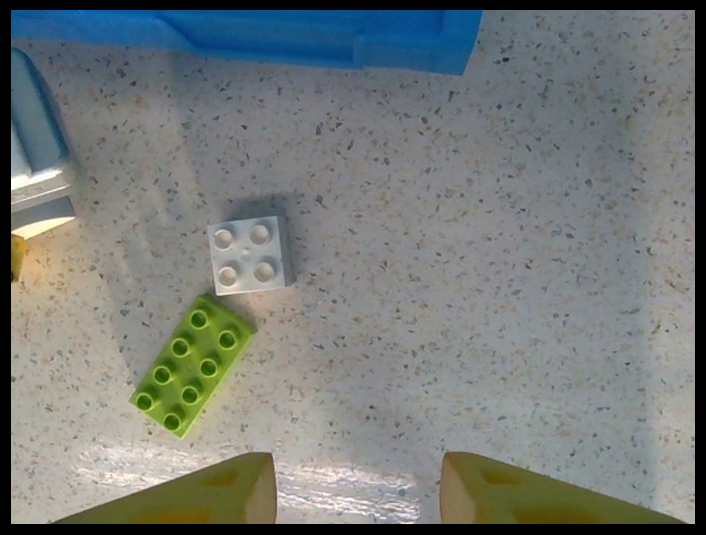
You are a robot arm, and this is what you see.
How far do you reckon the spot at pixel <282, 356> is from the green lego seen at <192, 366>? 4 cm
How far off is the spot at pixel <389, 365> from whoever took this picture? 24 cm
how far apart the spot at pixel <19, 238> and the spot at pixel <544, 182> 24 cm
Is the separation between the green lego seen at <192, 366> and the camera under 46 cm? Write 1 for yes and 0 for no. 1
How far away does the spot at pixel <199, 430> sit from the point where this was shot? 25 cm
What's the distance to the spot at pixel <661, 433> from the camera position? 23 cm
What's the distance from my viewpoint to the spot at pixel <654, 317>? 23 cm
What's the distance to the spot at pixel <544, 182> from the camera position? 23 cm
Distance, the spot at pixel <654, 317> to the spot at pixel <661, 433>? 5 cm
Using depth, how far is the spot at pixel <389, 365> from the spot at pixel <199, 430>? 10 cm
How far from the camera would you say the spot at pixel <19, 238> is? 24 cm
